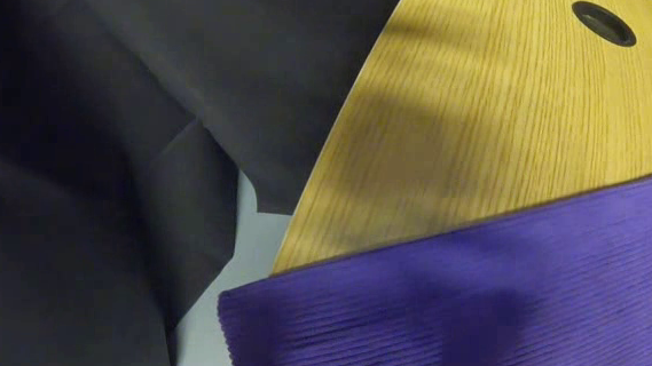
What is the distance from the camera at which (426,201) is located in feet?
0.48

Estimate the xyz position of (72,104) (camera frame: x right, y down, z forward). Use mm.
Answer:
(-344, -143, 409)

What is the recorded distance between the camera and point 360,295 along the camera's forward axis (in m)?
0.14

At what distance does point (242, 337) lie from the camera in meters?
0.14

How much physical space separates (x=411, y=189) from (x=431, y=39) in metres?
0.10

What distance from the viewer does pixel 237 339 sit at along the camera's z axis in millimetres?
136

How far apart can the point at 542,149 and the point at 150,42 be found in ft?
1.36

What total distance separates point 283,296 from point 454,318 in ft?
0.23

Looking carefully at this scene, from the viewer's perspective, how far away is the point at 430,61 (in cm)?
16.9

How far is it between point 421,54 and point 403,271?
0.12 m

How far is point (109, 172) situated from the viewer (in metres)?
0.51

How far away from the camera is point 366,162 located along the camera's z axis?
15.5cm

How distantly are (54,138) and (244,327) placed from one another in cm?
45.5

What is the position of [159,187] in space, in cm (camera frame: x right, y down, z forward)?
(-28.3, -0.3, 58.4)

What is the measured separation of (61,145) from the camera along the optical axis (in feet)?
1.37

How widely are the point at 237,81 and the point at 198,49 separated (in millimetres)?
64

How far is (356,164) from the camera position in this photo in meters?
0.16

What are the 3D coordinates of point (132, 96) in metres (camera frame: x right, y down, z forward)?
(-0.280, -0.157, 0.474)
